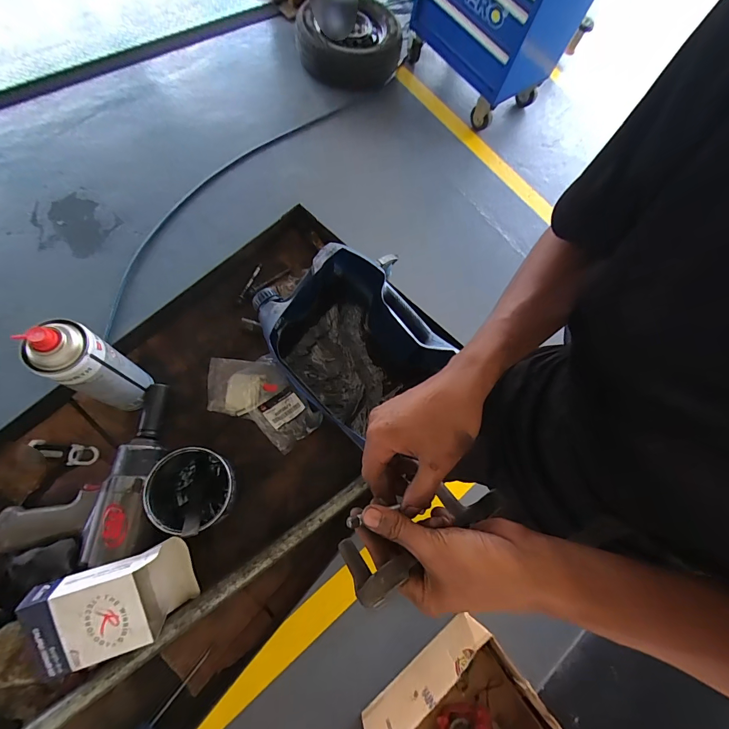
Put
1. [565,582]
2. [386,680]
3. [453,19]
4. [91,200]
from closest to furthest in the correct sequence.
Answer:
[565,582] → [386,680] → [91,200] → [453,19]

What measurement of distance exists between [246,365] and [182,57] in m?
2.039

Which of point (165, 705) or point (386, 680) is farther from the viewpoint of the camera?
point (386, 680)

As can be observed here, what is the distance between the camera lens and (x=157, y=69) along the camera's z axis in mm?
1741

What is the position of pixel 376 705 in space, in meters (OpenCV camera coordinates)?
(0.034, 1.043, 1.100)

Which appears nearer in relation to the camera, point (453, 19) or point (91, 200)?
point (91, 200)

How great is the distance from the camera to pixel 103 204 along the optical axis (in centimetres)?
152.8

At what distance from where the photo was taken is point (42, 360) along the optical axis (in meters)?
0.366

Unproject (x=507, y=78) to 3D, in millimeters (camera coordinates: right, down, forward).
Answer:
(810, -1628, 2061)

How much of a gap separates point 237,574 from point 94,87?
2220 millimetres

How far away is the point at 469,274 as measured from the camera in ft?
6.575

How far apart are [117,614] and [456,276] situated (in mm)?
1961

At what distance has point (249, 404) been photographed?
0.560 m

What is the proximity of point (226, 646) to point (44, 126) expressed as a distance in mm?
2081

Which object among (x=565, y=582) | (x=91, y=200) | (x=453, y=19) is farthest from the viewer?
(x=453, y=19)

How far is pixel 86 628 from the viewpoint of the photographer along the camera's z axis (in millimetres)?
393

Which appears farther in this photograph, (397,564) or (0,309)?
(0,309)

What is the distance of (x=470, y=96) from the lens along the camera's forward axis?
2.331 metres

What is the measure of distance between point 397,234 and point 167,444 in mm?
1675

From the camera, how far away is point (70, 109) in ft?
5.115

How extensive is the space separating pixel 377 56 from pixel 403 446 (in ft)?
9.051

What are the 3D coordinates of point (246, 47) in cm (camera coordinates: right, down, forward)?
(-63.7, -170.9, 193.4)

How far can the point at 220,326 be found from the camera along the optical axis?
1.949 feet
